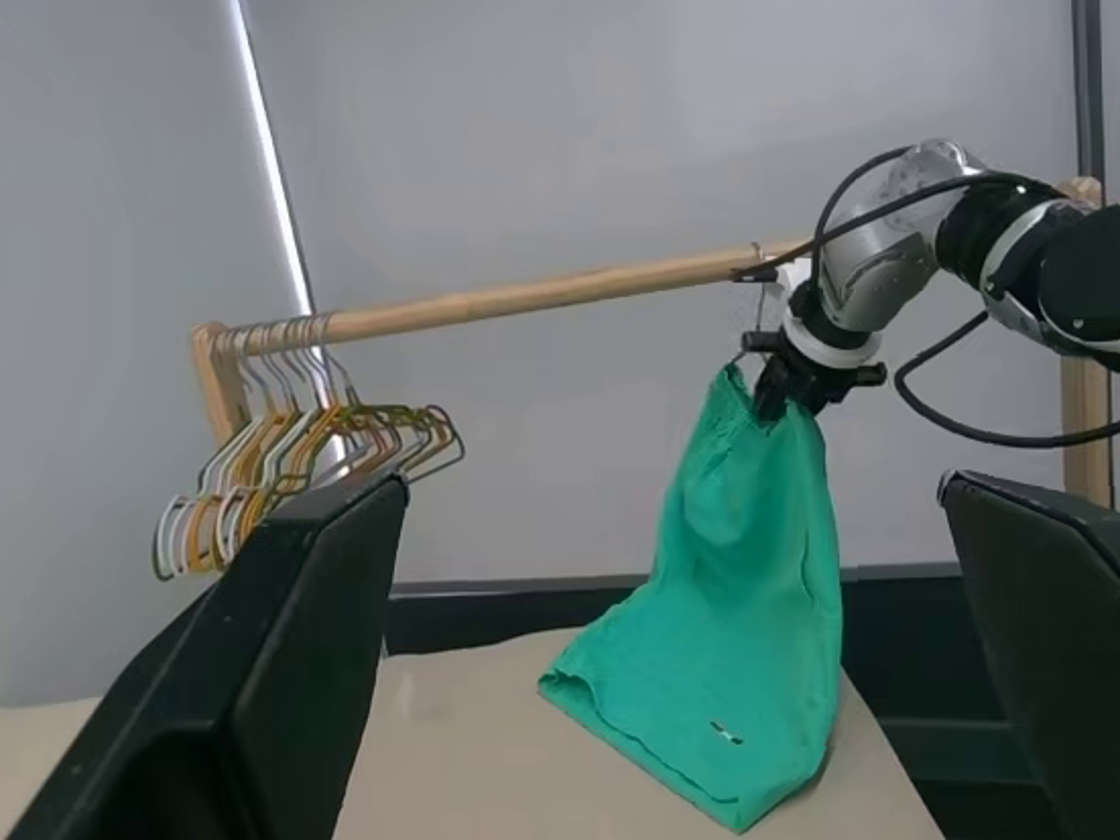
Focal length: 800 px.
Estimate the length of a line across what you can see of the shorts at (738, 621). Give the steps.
Physical size ≈ 23.6 cm
Edges: (650, 775), (826, 470)
Size in the image = sqrt((826 - 650)^2 + (775 - 470)^2) = 352 px
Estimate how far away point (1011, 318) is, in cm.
39.6
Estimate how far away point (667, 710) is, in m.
0.56
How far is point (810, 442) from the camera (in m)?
0.56
